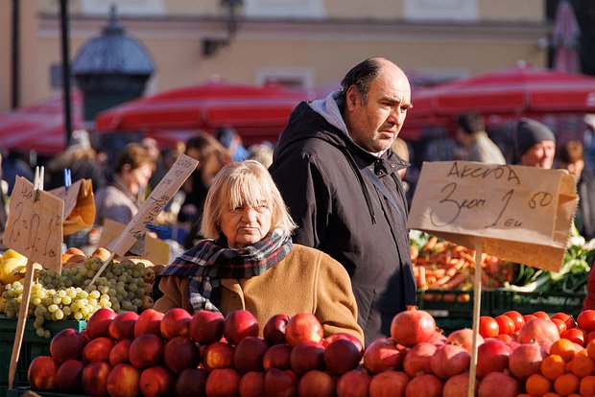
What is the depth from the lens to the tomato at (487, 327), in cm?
579.3
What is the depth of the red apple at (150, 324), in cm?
560.5
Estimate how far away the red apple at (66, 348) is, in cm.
573.6
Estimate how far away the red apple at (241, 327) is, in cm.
540.2
